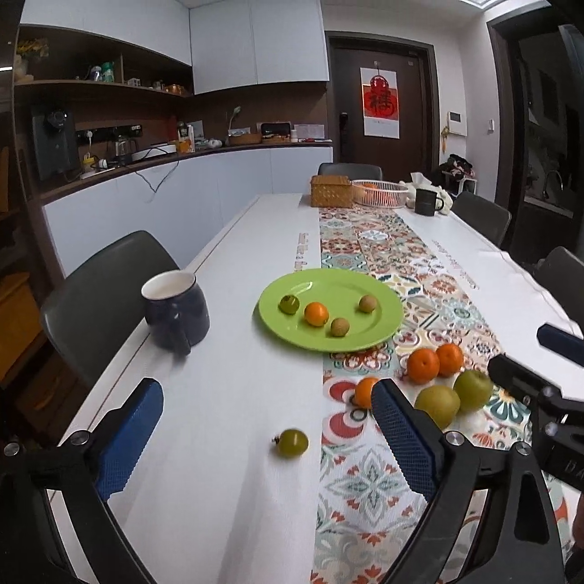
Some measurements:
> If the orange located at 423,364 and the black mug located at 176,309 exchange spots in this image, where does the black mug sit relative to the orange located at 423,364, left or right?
right
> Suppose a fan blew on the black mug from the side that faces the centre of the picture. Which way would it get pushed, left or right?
left
